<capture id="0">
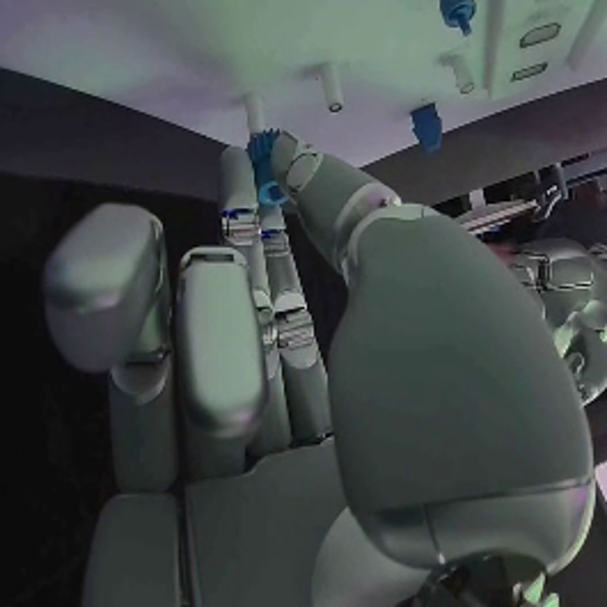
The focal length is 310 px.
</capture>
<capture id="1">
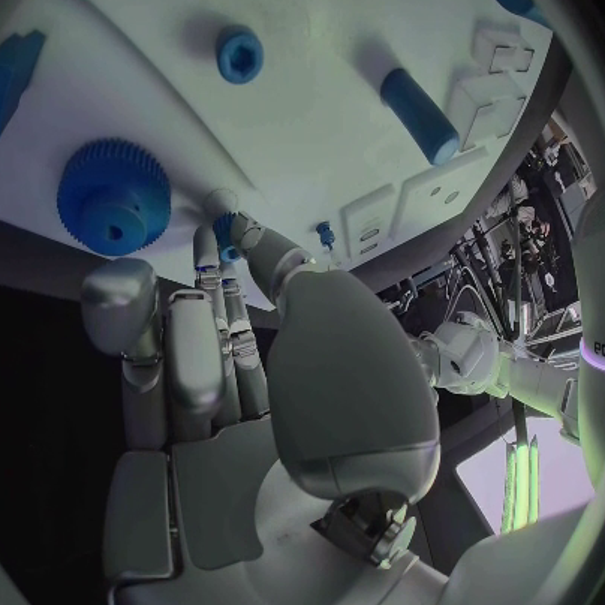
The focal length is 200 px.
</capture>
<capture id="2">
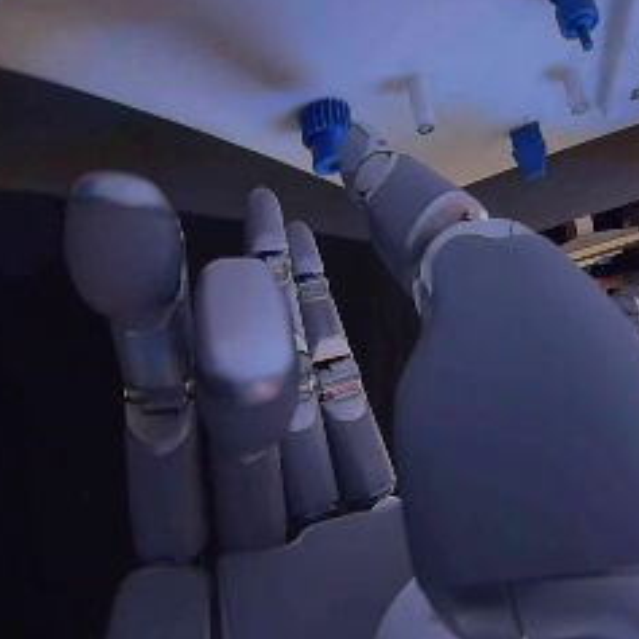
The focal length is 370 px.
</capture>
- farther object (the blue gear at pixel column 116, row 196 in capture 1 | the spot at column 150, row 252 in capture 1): The spot at column 150, row 252 in capture 1.
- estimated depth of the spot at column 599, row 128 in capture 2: 18.1 centimetres.
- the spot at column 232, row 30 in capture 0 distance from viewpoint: 10.1 centimetres.
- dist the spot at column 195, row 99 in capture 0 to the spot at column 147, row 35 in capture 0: 4.4 centimetres.
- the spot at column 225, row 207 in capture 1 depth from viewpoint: 11.8 centimetres.
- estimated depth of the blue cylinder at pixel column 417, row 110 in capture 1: 6.6 centimetres.
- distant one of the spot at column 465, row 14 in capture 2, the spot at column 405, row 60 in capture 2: The spot at column 405, row 60 in capture 2.
